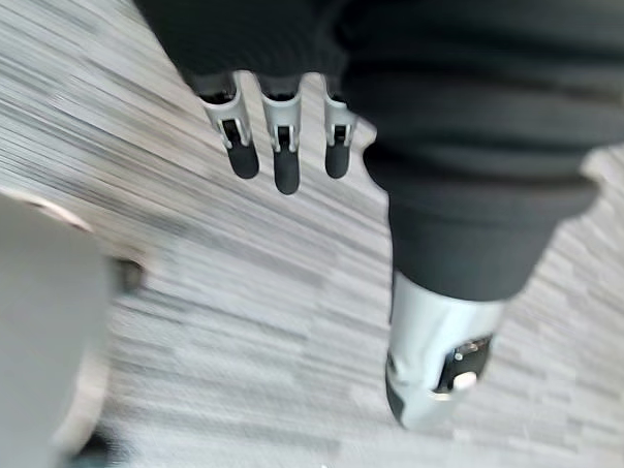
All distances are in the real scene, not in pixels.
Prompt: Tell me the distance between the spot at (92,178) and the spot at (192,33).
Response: around 526 mm

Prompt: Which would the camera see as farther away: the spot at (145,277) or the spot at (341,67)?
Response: the spot at (145,277)

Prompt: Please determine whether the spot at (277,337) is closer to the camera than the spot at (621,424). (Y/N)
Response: Y

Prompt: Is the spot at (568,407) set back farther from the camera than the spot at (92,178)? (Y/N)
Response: Y

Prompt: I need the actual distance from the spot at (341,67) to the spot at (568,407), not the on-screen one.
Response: around 1339 mm

